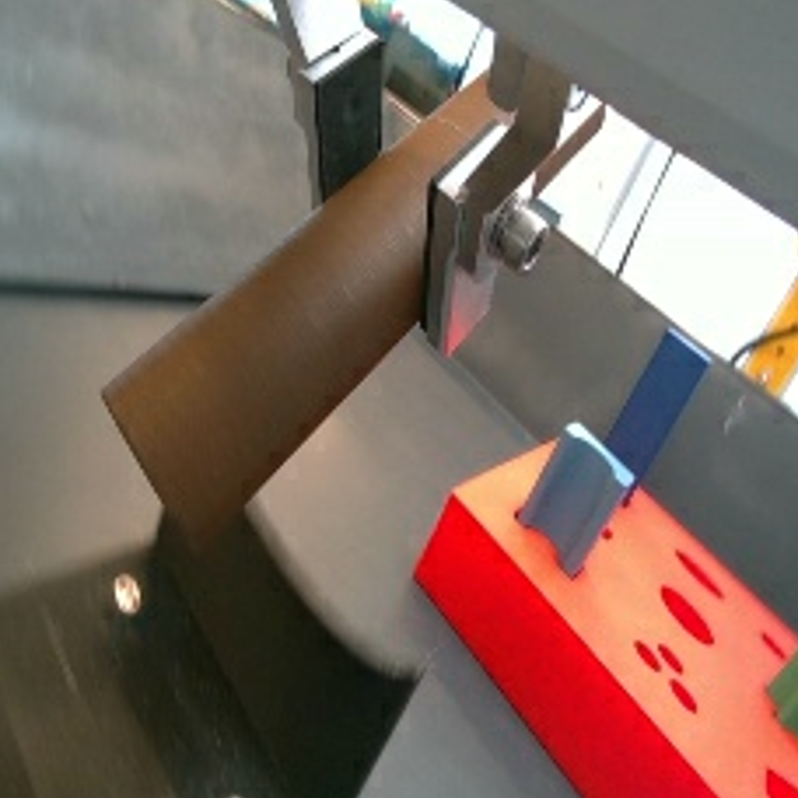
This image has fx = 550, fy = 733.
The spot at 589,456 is nine centimetres above the table.
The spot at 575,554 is five centimetres above the table.
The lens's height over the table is seventeen centimetres.
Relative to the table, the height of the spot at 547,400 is three centimetres.
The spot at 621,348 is ten centimetres above the table.
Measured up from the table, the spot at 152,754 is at zero centimetres.
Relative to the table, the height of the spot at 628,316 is twelve centimetres.
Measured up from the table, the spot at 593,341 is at nine centimetres.
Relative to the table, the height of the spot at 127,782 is zero centimetres.
